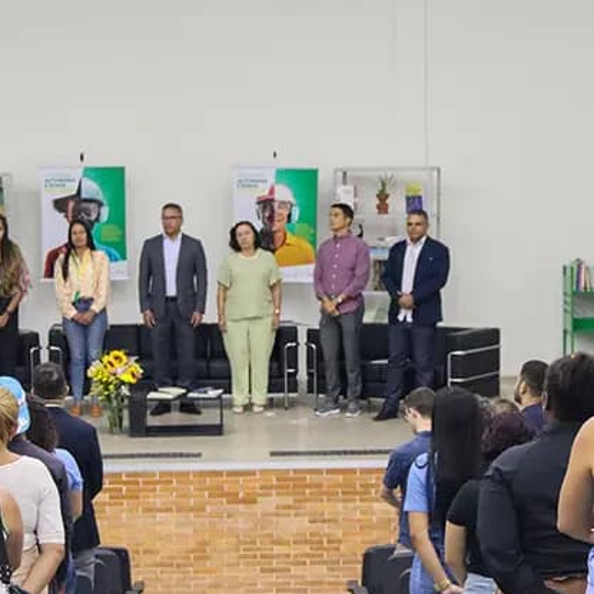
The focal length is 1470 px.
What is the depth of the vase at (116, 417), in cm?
1096.9
